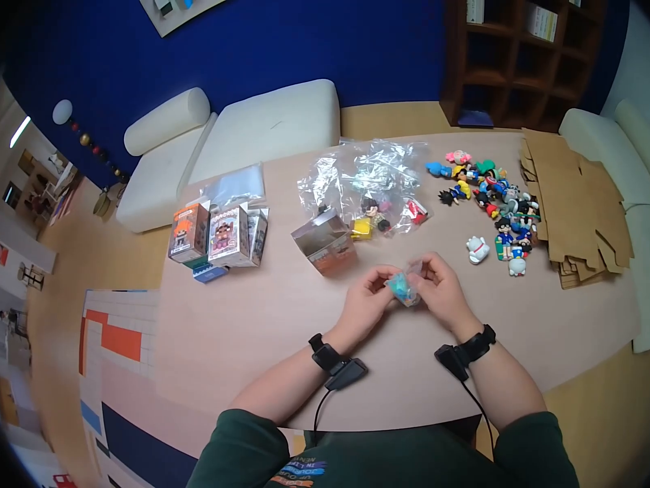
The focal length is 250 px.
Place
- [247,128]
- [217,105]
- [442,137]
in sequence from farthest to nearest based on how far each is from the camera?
[217,105], [247,128], [442,137]

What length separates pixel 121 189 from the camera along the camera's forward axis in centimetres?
262.2

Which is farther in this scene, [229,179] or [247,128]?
[247,128]

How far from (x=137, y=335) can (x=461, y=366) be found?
2.094 meters

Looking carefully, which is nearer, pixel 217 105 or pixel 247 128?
pixel 247 128

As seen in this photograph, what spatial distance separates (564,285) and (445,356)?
1.035 ft

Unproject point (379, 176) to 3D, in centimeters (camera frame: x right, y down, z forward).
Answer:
(11.1, -13.9, 49.0)

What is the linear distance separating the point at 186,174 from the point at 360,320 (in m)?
1.712

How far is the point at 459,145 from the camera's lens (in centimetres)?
56.6

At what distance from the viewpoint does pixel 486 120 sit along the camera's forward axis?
4.913 feet

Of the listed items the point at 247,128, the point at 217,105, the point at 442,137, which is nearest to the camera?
the point at 442,137

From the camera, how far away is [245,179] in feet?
2.100

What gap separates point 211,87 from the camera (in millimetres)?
1750

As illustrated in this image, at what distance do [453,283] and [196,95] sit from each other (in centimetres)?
211.6

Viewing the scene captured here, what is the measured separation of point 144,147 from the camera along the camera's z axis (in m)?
1.735

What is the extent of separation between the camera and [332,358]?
14.40 inches

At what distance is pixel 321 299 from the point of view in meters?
0.468

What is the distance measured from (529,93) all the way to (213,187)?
217.9 cm

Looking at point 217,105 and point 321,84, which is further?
point 217,105

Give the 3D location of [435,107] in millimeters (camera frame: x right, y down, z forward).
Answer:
(879, -1113, 1655)

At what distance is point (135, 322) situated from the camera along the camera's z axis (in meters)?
1.491

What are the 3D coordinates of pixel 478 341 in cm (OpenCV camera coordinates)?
(23.4, 15.1, 30.9)

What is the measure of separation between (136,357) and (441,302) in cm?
212.5
